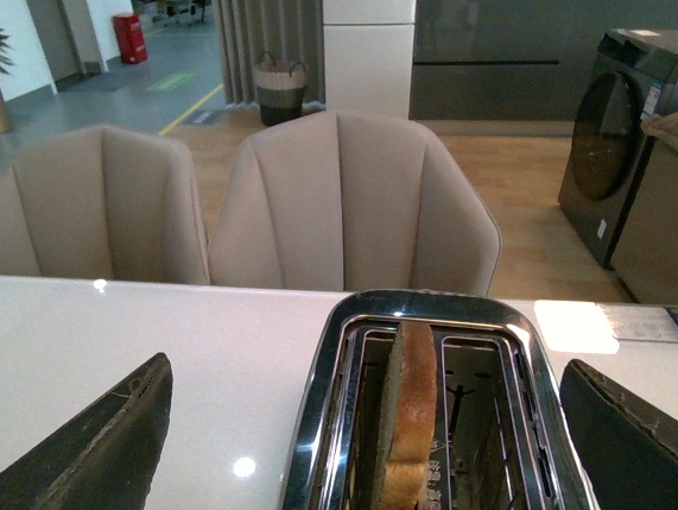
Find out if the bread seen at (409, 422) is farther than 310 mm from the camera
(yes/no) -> no
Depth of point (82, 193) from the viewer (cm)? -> about 82.6 cm
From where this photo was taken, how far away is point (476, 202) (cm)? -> about 82.6 cm
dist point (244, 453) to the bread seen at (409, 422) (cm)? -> about 30.9 cm
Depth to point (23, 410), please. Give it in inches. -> about 20.3 in
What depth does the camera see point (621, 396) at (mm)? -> about 85 mm
